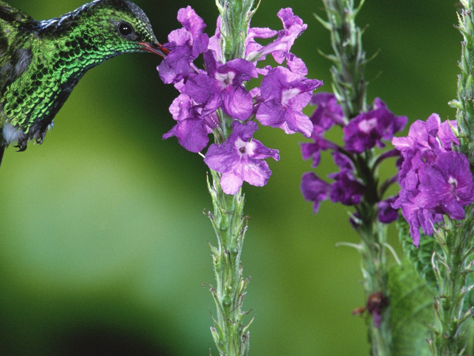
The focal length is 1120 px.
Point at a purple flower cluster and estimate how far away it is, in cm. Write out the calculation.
Pixel: (236, 94)
Edges: (219, 18), (252, 184)
Apparent size = √((252 − 219)² + (184 − 18)²) = 169 px
True size ≈ 4.2 cm
Distance from the camera = focal length × true size ÷ apparent size = 1120 × 4.2 ÷ 169 = 27.8 cm
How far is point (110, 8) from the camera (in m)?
0.284
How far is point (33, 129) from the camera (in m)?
0.320
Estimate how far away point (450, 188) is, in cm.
29.2
